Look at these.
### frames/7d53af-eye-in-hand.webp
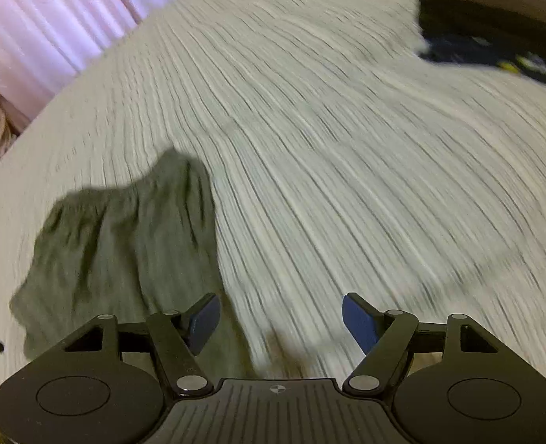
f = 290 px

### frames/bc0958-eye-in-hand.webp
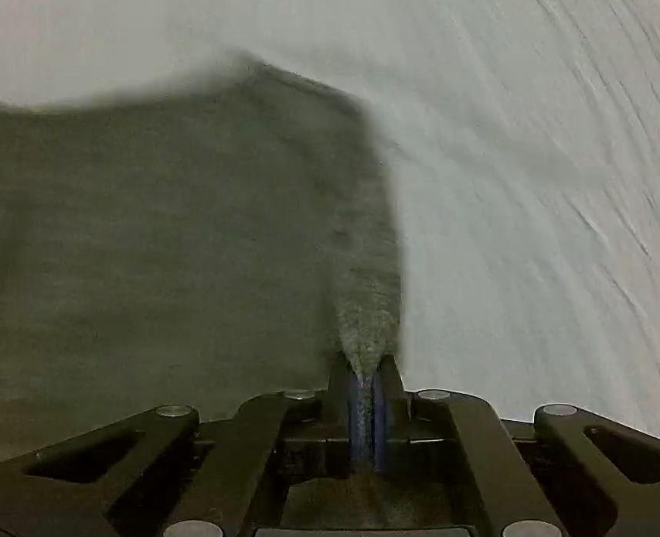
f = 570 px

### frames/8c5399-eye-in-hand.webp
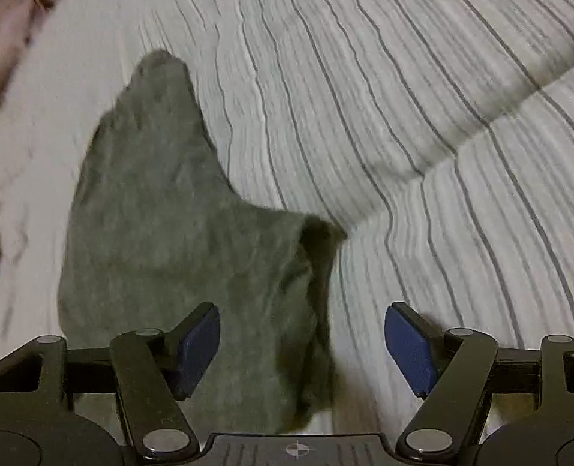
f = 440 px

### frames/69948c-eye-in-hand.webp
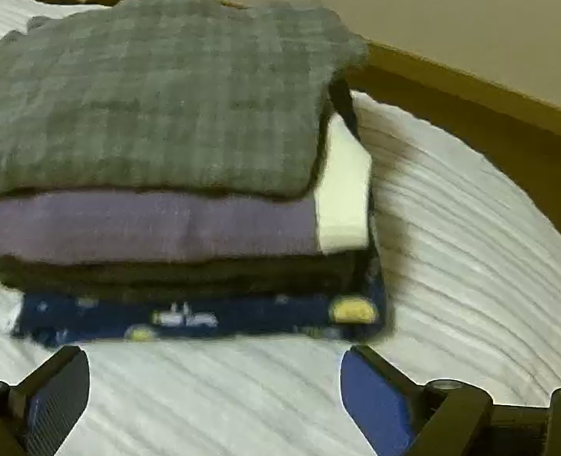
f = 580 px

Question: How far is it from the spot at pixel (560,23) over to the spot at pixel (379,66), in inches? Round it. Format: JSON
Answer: {"result_in": 23}

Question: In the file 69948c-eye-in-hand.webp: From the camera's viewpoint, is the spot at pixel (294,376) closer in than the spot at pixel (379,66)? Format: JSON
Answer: {"result": true}

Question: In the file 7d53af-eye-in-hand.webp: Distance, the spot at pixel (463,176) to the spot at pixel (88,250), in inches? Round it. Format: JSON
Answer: {"result_in": 17}

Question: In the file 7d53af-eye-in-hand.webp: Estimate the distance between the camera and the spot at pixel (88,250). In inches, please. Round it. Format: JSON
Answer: {"result_in": 13}

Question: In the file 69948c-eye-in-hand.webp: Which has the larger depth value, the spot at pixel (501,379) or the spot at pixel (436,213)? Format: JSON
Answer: {"result": "spot at pixel (436,213)"}

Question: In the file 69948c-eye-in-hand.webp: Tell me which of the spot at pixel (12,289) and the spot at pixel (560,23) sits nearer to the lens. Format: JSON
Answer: {"result": "spot at pixel (12,289)"}

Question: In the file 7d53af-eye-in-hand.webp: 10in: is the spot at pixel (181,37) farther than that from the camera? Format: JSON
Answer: {"result": true}

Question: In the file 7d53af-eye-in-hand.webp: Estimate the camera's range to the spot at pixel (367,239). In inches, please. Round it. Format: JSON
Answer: {"result_in": 9}

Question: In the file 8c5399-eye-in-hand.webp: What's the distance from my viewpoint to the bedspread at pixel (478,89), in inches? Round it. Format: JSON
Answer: {"result_in": 7}

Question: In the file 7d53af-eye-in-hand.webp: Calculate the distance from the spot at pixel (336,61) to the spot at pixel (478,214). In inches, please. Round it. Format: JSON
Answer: {"result_in": 11}

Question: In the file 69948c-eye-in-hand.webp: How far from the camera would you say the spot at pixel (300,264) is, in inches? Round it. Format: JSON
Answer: {"result_in": 16}

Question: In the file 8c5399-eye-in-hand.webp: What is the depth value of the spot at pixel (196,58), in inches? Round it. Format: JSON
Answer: {"result_in": 15}

